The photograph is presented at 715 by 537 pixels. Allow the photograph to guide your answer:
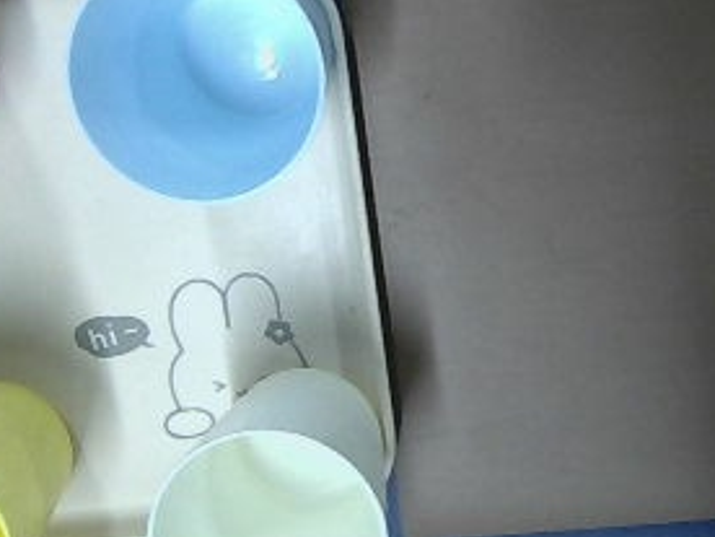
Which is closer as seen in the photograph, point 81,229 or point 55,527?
point 81,229

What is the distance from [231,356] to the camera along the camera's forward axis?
1.552 feet

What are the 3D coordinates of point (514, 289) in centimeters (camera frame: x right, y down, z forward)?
(5.9, 0.8, 45.2)

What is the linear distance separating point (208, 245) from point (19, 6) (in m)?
0.109

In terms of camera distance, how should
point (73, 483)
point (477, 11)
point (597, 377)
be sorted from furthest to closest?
point (73, 483) > point (597, 377) > point (477, 11)

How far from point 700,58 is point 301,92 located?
14.5 cm

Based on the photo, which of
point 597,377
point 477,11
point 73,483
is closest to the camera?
point 477,11

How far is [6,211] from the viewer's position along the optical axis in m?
0.465

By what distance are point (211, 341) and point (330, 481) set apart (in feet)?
0.232

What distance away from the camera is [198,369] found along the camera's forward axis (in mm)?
476

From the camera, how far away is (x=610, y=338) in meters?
0.453

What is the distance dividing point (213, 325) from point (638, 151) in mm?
173

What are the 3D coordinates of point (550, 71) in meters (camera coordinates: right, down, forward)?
(0.069, -0.071, 0.426)

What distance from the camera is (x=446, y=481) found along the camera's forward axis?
479mm

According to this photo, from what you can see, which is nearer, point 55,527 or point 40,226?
point 40,226

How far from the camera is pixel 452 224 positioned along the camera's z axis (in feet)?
1.469

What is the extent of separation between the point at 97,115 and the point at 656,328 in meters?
0.217

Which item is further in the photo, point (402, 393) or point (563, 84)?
point (402, 393)

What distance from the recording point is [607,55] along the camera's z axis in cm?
42.2

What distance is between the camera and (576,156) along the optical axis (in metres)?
0.434

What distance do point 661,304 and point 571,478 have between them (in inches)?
3.10

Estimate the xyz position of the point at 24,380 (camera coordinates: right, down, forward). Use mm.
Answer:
(-126, 42, 483)

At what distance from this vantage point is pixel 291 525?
1.540 ft
